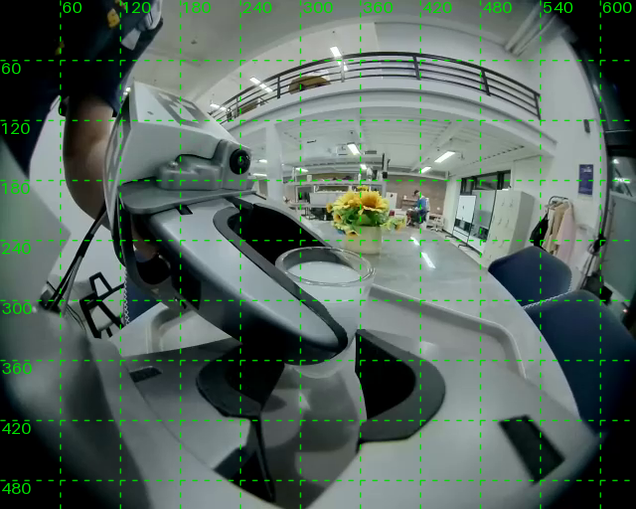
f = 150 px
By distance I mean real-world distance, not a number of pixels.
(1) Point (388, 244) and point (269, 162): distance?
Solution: Close to 3.081 m.
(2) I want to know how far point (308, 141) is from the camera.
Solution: Roughly 2.179 m.
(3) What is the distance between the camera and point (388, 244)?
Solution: That's 0.513 m.
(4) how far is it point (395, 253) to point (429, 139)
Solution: I get 4.317 m.
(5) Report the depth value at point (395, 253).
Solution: Maybe 0.424 m.
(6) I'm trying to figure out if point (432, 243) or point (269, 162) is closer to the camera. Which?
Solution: That's point (432, 243).
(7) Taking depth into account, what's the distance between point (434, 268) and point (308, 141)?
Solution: They're about 2.772 m apart.
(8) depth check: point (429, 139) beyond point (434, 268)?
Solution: Yes
